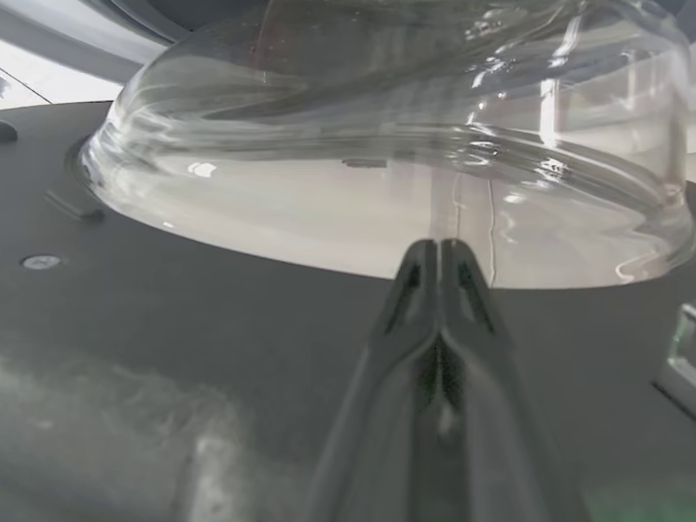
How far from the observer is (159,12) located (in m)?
0.310

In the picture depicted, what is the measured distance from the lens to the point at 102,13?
1.035ft

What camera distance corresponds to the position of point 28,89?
1.504ft

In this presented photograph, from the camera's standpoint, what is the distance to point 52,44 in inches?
13.92

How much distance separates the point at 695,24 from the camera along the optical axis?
0.826ft

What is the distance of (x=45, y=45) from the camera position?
0.350 m
